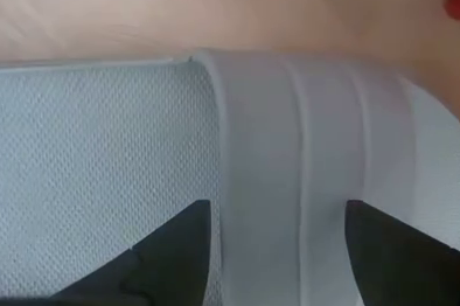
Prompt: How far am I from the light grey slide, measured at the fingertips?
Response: 0.088 m

